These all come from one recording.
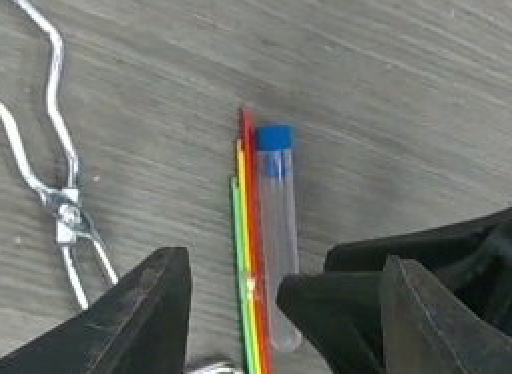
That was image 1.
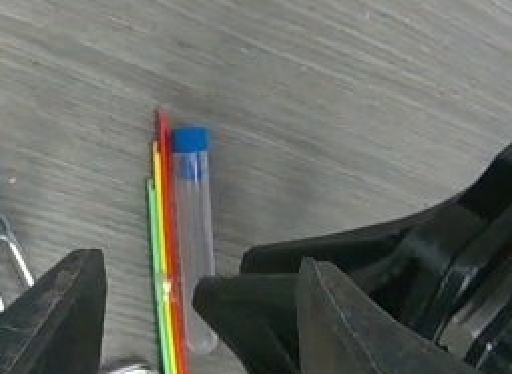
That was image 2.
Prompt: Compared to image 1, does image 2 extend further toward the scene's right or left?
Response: right

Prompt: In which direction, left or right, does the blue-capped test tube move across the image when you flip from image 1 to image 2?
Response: left

